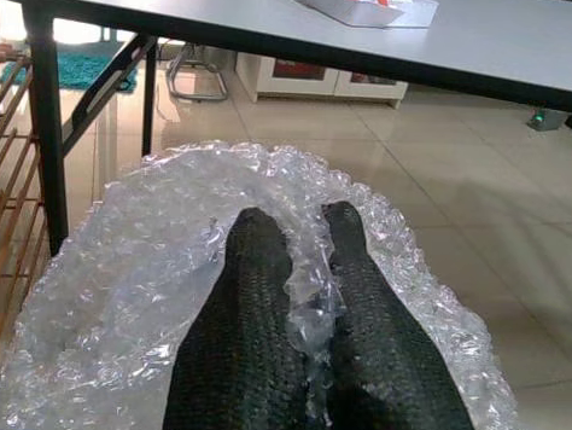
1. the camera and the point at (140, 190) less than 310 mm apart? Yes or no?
Yes
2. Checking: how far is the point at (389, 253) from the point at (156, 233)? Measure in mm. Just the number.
58
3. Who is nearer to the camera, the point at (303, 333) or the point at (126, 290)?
point at (303, 333)
